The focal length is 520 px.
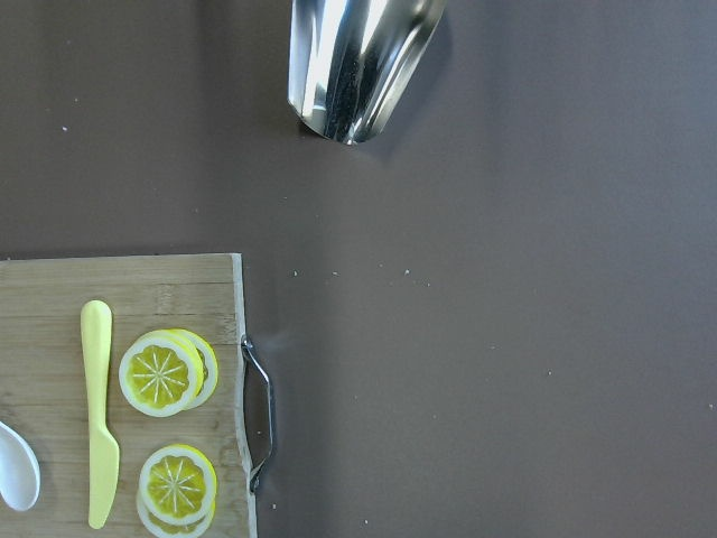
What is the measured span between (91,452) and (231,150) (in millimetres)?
245

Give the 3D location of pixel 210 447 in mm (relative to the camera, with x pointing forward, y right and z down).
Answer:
(379, -110, 132)

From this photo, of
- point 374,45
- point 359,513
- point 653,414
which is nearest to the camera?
point 374,45

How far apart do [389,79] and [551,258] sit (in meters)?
0.165

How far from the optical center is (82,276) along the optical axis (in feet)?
1.246

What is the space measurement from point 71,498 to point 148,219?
0.725ft

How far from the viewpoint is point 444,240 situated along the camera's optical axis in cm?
36.8

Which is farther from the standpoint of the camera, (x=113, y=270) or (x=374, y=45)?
(x=113, y=270)

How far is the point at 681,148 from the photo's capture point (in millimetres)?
348

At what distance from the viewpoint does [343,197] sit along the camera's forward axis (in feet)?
1.223

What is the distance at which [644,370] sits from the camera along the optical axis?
360 millimetres

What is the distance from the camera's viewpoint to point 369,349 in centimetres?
37.8

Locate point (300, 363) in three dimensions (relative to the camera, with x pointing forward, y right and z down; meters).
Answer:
(0.384, -0.044, 0.071)

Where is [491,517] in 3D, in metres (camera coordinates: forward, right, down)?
(0.377, 0.096, 0.182)

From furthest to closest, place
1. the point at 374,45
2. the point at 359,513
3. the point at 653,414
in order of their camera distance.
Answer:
1. the point at 359,513
2. the point at 653,414
3. the point at 374,45

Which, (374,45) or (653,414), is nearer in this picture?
(374,45)

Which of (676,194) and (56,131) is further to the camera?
(56,131)

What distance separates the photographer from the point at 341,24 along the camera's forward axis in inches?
13.35

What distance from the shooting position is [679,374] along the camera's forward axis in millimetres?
358

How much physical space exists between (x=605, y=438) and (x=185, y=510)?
1.002 ft

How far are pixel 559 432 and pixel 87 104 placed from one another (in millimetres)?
421

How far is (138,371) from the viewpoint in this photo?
14.43 inches
